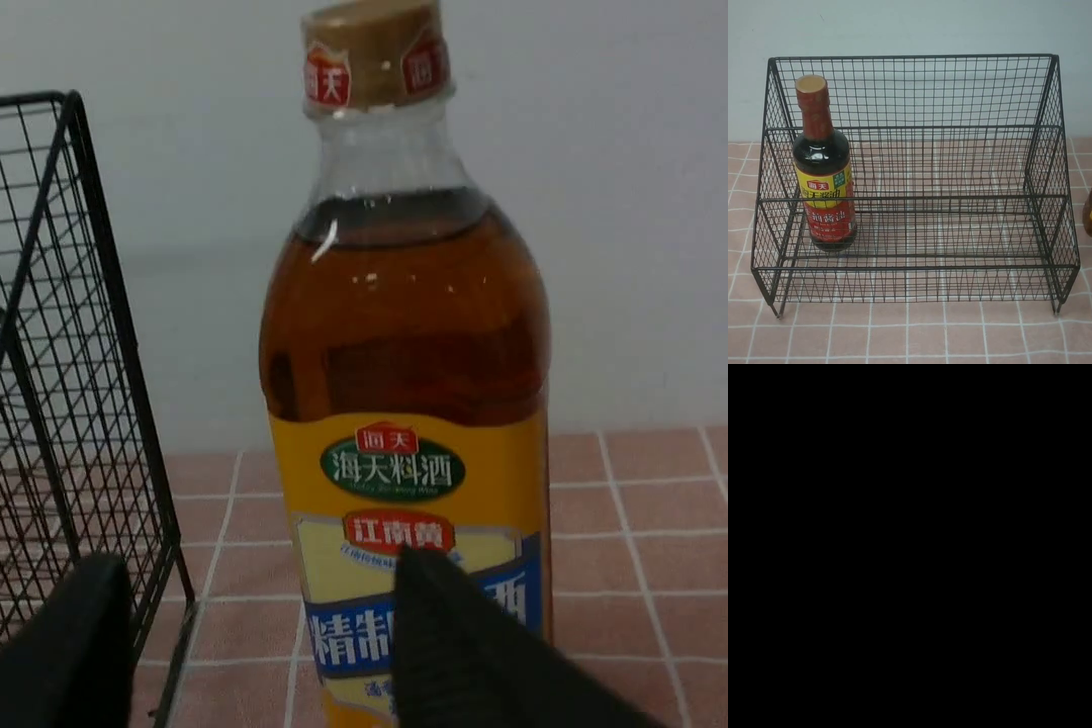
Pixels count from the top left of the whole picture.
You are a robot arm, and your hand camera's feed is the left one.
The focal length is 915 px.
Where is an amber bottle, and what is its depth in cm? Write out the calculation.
Location: (408, 403)
Endpoints: (259, 364), (549, 362)
Apparent size = √((549 − 259)² + (364 − 362)²) = 290 px
True size ≈ 8.0 cm
Distance = focal length × true size / apparent size = 915 × 8.0 / 290 = 25.2 cm
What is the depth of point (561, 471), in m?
0.52
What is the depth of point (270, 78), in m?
0.43
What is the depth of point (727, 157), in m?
0.44
